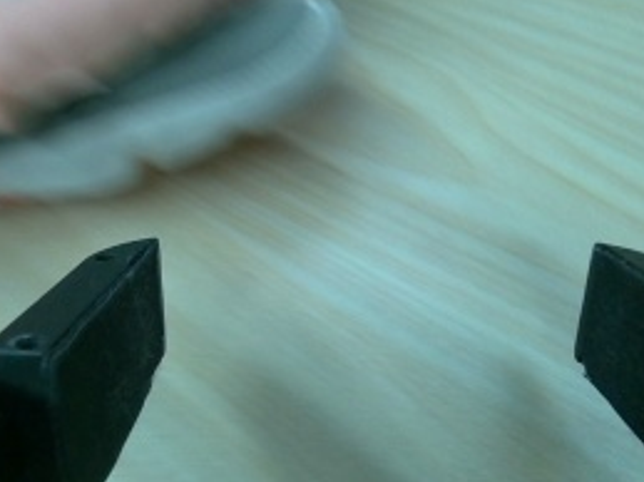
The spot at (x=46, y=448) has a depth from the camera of 6.4 centimetres.
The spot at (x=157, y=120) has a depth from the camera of 13.9 centimetres.
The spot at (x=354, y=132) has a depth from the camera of 15.3 centimetres.
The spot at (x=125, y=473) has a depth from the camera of 11.5 centimetres.
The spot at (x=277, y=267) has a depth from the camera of 13.5 centimetres.
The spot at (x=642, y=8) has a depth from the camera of 16.7 centimetres.
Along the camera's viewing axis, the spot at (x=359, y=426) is 11.6 centimetres out.
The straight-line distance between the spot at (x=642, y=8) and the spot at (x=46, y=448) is 19.5 centimetres.
